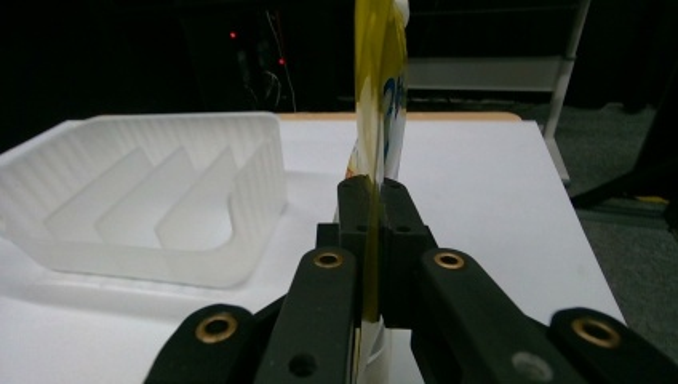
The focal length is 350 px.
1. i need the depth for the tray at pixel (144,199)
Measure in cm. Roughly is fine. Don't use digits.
thirty-three centimetres
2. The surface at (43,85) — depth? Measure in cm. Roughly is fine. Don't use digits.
one hundred sixteen centimetres
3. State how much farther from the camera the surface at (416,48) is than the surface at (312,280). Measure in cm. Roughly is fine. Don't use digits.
one hundred sixty-three centimetres
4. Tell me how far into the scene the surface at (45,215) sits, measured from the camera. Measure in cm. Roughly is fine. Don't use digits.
thirty-three centimetres
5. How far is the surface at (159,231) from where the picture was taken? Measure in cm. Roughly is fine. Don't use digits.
twenty-seven centimetres
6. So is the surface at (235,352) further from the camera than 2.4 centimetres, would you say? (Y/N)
Y
